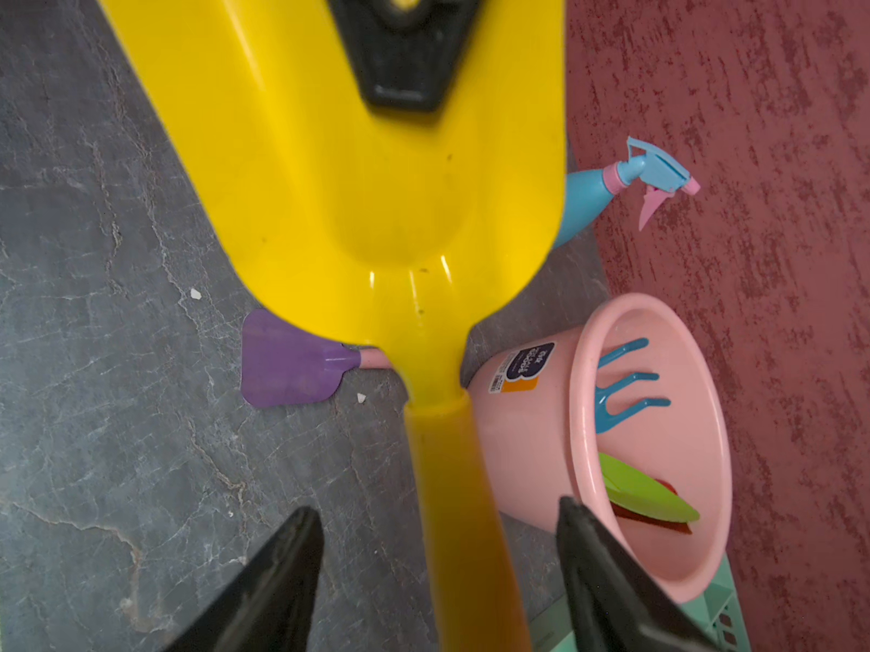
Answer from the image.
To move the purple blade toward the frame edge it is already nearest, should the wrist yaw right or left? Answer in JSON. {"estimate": "right"}
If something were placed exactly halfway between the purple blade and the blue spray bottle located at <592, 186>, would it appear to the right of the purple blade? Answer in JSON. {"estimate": "yes"}
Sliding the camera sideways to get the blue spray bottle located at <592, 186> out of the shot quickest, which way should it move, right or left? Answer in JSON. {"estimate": "left"}
